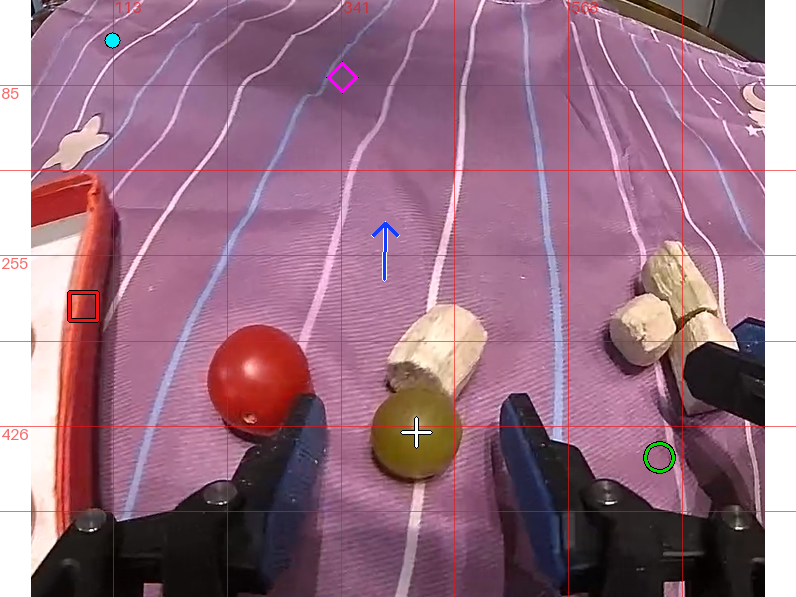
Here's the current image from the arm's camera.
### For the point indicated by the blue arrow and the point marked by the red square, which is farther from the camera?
The farther one is the point indicated by the blue arrow.

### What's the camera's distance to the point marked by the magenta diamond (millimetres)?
It's 258 millimetres away.

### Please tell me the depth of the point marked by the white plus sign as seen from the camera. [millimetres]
That's 114 millimetres.

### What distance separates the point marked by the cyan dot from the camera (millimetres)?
Estimated at 262 millimetres.

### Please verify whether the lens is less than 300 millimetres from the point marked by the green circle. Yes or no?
Yes.

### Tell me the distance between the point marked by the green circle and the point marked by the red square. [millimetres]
Approximately 198 millimetres.

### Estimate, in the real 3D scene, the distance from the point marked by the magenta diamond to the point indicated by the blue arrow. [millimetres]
They're about 134 millimetres apart.

